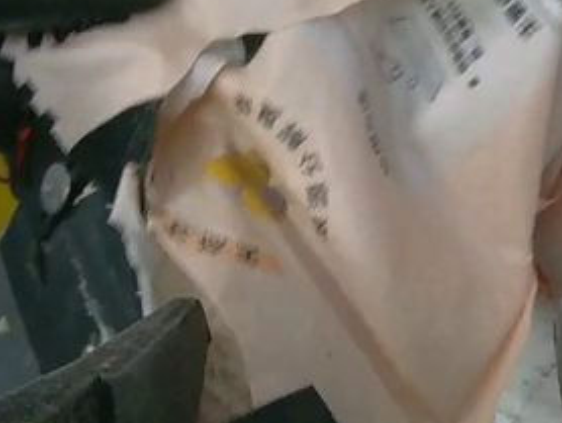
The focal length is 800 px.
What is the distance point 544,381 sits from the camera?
0.757ft

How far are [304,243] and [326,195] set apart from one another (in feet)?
0.034

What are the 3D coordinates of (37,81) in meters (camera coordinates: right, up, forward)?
(-0.050, 0.027, 0.176)

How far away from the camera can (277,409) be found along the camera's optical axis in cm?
14.5

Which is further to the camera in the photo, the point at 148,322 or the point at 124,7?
the point at 124,7

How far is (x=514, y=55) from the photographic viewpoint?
0.507 ft

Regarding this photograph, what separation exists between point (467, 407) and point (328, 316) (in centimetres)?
3.5

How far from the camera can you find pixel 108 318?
1.375 ft

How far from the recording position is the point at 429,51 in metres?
0.165

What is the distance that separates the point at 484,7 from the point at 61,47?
8.8 centimetres

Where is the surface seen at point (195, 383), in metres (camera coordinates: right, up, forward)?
(-0.015, -0.030, 0.144)

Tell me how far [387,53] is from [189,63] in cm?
4.1

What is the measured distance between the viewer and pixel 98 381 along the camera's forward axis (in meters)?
0.106

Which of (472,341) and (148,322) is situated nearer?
(148,322)

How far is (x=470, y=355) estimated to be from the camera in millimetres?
157

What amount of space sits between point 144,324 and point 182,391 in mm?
13

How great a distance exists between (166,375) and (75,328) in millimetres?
327

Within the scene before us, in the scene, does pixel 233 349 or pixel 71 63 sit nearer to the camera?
pixel 233 349

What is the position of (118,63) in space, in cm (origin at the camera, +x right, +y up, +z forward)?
(-3.2, 3.0, 17.0)

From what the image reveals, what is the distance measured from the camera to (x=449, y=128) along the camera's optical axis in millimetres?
162

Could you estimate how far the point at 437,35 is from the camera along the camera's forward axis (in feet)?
0.537
